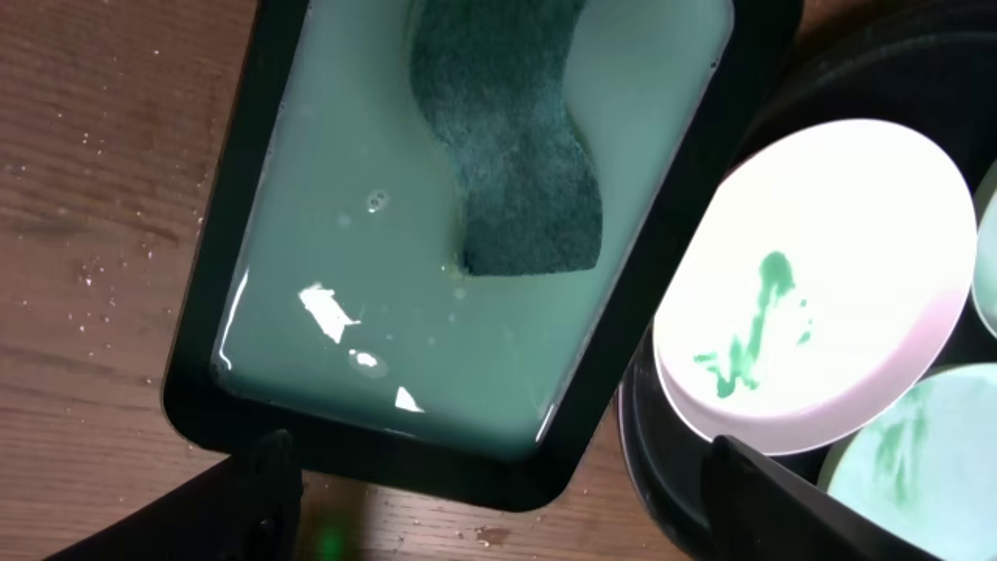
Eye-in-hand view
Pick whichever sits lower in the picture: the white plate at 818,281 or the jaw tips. the jaw tips
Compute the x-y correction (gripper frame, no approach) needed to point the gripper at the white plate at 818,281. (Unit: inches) 7 in right and 2 in down
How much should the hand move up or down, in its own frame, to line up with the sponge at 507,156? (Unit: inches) 1 in up
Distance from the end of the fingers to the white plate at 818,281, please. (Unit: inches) roughly 10 in
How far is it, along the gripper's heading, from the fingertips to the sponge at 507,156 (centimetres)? roughly 14 cm
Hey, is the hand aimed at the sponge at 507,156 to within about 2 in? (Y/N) Y
